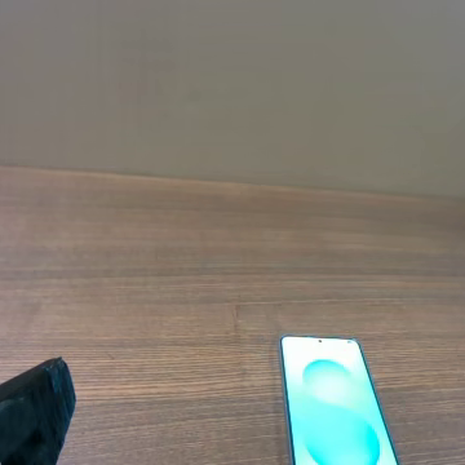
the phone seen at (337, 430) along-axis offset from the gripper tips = 12.8 centimeters
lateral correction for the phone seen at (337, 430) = right
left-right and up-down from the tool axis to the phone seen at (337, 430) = right: 3.9 centimeters, down: 17.7 centimeters
